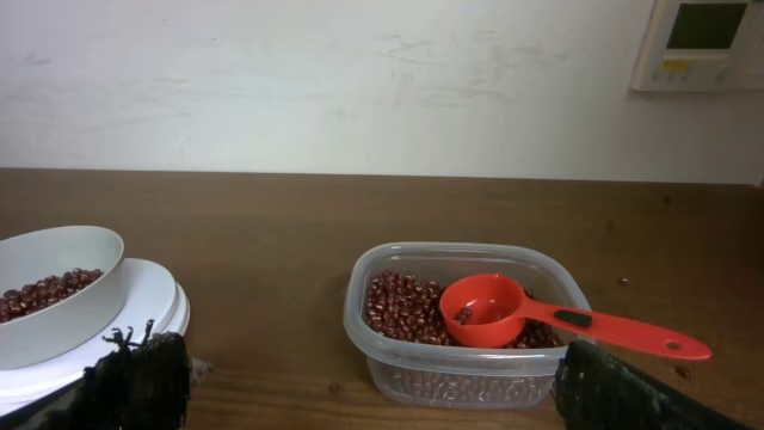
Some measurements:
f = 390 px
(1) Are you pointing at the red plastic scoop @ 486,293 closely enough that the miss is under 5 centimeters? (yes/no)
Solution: no
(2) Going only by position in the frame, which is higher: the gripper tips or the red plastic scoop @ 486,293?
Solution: the red plastic scoop @ 486,293
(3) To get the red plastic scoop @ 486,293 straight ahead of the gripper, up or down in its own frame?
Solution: down
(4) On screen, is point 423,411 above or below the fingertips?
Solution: below
